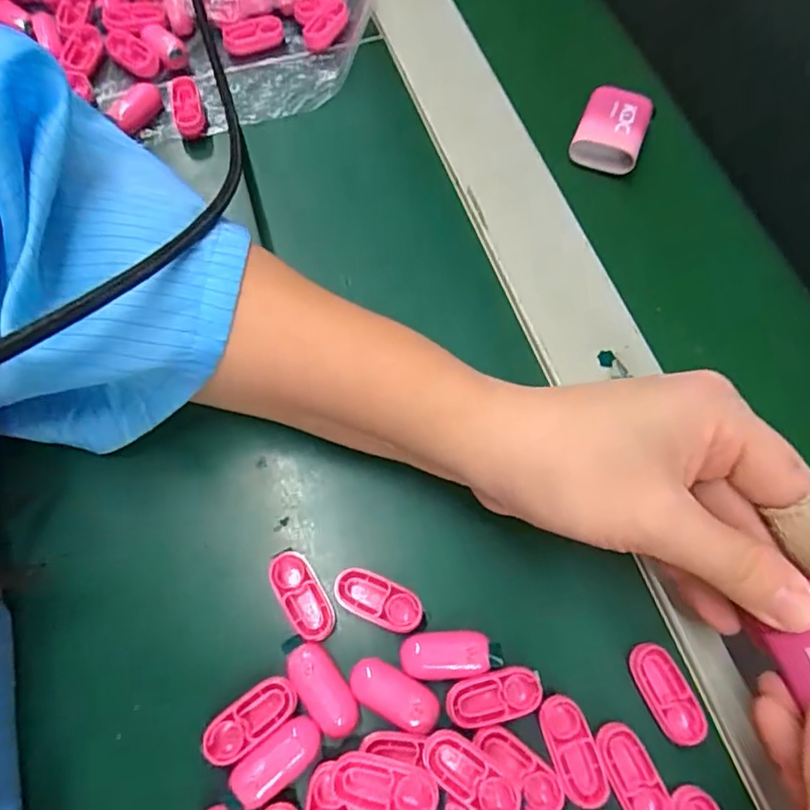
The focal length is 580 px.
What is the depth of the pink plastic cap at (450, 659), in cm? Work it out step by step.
Endpoints: (399, 659), (489, 653)
Physical size ≈ 3.3 cm
Apparent size = √((489 - 399)² + (659 - 653)²) = 90 px
Distance from the camera = focal length · physical size / apparent size = 580 · 3.3 / 90 = 21.3 cm
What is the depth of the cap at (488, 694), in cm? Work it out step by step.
Endpoints: (446, 711), (541, 685)
Physical size ≈ 3.5 cm
Apparent size = √((541 - 446)² + (711 - 685)²) = 98 px
Distance from the camera = focal length · physical size / apparent size = 580 · 3.5 / 98 = 20.7 cm
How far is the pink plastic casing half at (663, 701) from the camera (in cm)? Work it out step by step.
Endpoints: (638, 644), (697, 745)
Physical size ≈ 4.2 cm
Apparent size = √((697 - 638)² + (745 - 644)²) = 117 px
Distance from the camera = focal length · physical size / apparent size = 580 · 4.2 / 117 = 20.8 cm
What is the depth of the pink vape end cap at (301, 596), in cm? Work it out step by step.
Endpoints: (277, 554), (324, 640)
Physical size ≈ 3.7 cm
Apparent size = √((324 - 277)² + (640 - 554)²) = 98 px
Distance from the camera = focal length · physical size / apparent size = 580 · 3.7 / 98 = 21.9 cm
